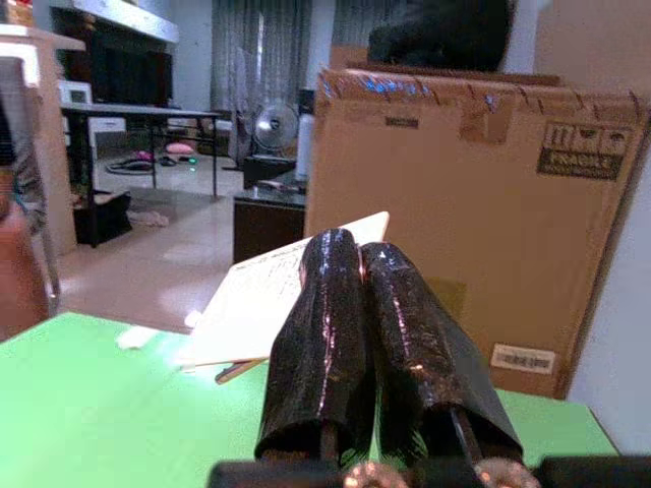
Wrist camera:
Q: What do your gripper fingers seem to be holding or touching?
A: A pale, flat board or book
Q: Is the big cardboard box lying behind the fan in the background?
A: No, it's in front.
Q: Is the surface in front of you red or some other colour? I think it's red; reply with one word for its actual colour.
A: Green
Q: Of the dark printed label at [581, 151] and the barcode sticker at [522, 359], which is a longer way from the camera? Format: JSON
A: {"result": "barcode sticker"}
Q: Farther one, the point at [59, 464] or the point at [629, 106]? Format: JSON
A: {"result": "point at [629, 106]"}
